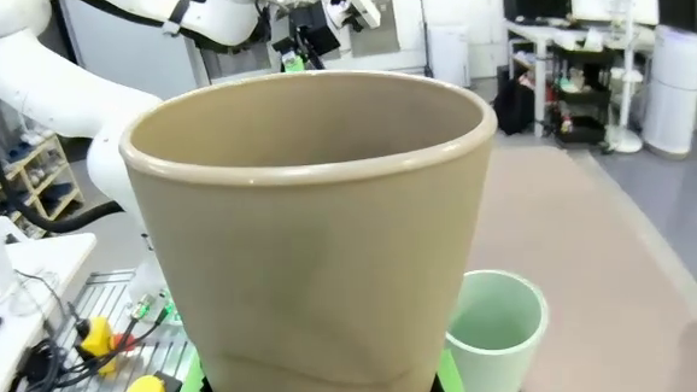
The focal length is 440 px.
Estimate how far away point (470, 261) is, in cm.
58.5
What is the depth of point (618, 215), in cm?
59.8
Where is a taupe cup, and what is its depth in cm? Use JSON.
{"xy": [309, 200], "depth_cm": 6.3}
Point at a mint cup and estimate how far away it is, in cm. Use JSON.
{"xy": [499, 317], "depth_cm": 34.5}
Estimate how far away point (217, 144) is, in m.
0.118
